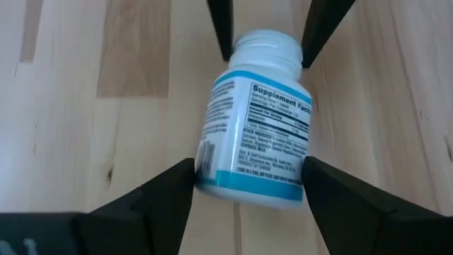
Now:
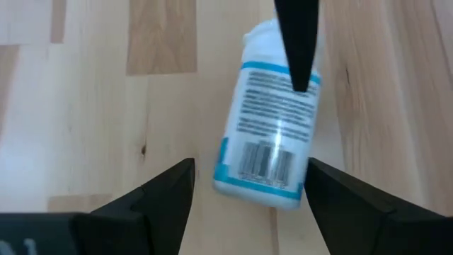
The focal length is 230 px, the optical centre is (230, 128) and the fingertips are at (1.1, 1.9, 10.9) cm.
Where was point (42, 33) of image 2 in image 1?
[13, 49]
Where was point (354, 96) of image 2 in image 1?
[323, 123]
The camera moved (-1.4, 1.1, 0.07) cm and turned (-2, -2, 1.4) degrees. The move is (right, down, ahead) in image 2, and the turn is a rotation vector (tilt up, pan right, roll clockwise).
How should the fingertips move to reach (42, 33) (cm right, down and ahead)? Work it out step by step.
In image 1: (13, 49)
Lens distortion: small
Without the rotation = (13, 49) rotated by (2, 2, -1.4) degrees = (23, 48)
Disparity in x = 23 − 42 = -19 px
Pixels from centre = 23 − 230 = -207 px
Depth = (focal length × move right − pixels from centre × move ahead) / disparity = (230 × (-1.4) − (-207) × 0.07) / (-19) = (-322 − (-14.49)) / (-19) = -307.51 / (-19) = 16.2 cm
Right of the camera ≈ -13.5 cm
Down from the camera ≈ -6.8 cm
From the fingertips = (right, down, depth) − fingertips = (-13.5, -6.8, 16.2) − (1.1, 1.9, 10.9) = (-14.6, -8.7, 5.3) cm
Would closing now pinch that exact spot? no
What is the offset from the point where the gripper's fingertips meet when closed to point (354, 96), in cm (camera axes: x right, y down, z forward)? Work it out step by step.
In image 1: (323, 123)
Lens distortion: small
Without the rotation = (323, 123) rotated by (2, 2, -1.4) degrees = (332, 112)
Disparity in x = 332 − 354 = -22 px
Pixels from centre = 332 − 230 = 102 px
Depth = (focal length × move right − pixels from centre × move ahead) / disparity = (230 × (-1.4) − 102 × 0.07) / (-22) = (-322 − 7.14) / (-22) = -329.14 / (-22) = 15.0 cm
Right of the camera = (x − centre x) × depth / focal length = (354 − 230) × 15.0 / 230 = 8.1 cm
Down from the camera = (y − centre y) × depth / focal length = (96 − 128) × 15.0 / 230 = -2.1 cm
From the fingertips = (right, down, depth) − fingertips = (8.1, -2.1, 15.0) − (1.1, 1.9, 10.9) = (7.0, -4.0, 4.1) cm
Would closing now pinch that exact spot? no
